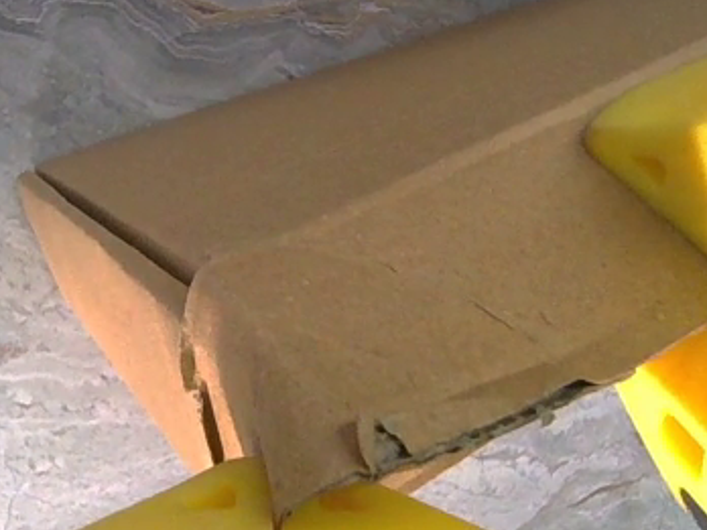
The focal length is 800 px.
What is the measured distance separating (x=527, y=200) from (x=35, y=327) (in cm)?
16.0

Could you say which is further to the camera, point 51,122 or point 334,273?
point 51,122

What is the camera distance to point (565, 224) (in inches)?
4.31

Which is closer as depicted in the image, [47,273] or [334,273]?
[334,273]

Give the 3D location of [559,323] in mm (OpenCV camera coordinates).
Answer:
(24, 7, 99)

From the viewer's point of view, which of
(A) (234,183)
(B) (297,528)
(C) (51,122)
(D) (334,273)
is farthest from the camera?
(C) (51,122)

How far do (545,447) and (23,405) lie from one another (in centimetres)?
19.6

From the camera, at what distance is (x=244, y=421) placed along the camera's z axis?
0.304 feet

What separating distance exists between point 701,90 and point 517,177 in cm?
2.5

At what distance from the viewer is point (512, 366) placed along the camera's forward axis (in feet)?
0.307

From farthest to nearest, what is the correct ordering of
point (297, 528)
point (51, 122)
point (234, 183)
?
point (51, 122)
point (234, 183)
point (297, 528)

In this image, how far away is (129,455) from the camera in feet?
0.785

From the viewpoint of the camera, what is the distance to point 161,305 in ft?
0.356

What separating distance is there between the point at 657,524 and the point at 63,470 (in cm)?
25.1

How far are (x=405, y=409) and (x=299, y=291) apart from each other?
1.9 centimetres

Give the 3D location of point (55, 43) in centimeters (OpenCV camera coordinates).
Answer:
(-8.3, -6.2, 21.1)

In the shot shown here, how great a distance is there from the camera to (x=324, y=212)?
0.108m

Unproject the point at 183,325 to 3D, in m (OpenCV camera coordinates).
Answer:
(-0.022, 0.008, 0.102)

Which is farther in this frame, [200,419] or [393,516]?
[200,419]

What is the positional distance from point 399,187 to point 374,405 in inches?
1.38

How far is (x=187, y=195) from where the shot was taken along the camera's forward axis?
0.139 metres

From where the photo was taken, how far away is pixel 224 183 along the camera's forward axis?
5.48 inches

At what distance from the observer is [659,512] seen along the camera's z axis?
0.356 metres
